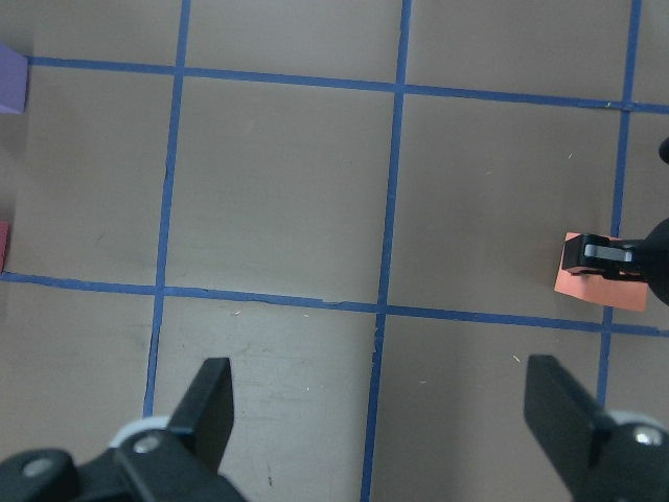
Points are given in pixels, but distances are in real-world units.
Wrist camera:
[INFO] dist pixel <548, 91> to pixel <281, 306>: 14 inches
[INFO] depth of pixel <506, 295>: 20 inches
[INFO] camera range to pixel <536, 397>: 5 inches
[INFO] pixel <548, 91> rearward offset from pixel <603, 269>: 5 inches
